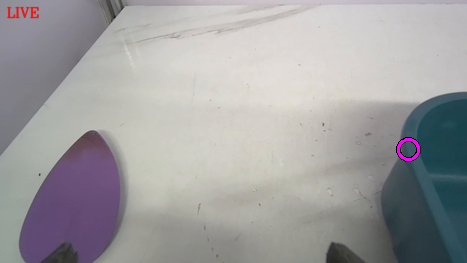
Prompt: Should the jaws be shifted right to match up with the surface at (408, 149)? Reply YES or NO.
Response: YES

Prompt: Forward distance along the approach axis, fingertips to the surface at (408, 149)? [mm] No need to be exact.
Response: 39 mm

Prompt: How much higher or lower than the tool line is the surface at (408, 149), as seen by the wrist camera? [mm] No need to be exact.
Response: 21 mm up

